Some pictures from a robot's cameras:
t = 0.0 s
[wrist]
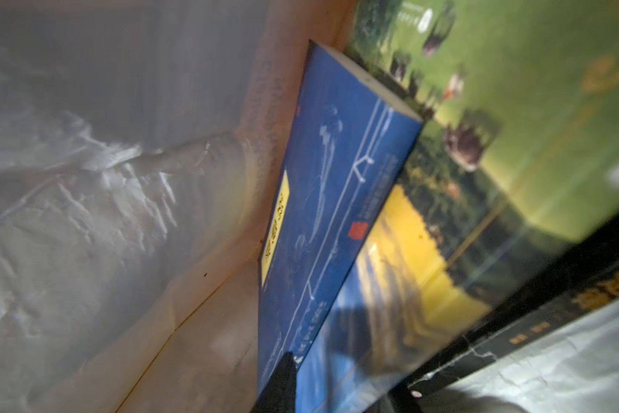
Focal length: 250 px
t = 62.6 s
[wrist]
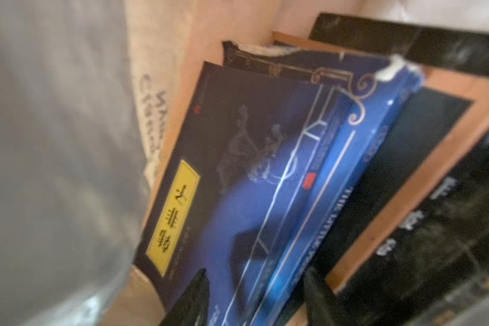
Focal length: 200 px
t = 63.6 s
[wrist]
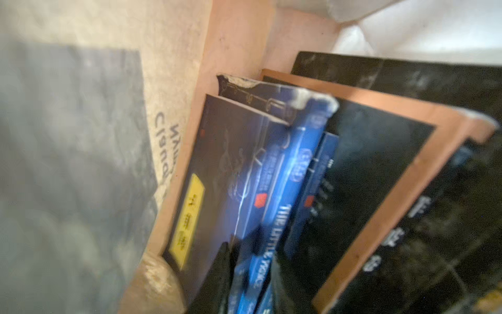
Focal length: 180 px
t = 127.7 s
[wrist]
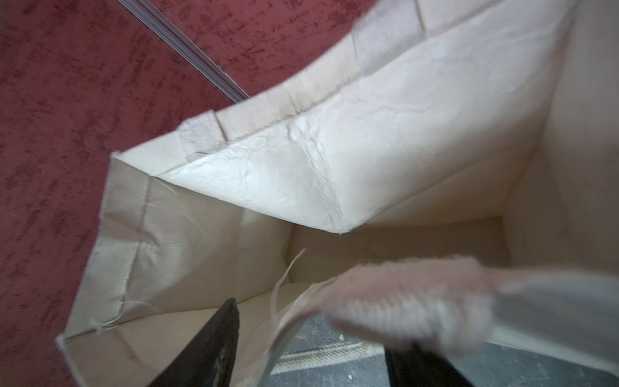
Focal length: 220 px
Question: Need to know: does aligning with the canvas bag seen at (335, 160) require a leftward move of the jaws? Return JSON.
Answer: {"result": false}

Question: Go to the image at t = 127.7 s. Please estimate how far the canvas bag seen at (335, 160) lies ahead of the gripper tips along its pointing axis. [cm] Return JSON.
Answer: {"result_cm": 11.2}

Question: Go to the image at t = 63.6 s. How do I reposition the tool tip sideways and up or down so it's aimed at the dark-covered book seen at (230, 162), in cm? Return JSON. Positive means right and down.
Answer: {"right_cm": -1.2, "down_cm": -3.4}

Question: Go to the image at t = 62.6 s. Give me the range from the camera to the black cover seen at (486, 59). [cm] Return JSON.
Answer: {"result_cm": 7.2}

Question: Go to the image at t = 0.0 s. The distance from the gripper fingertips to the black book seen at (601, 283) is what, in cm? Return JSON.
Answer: {"result_cm": 10.2}

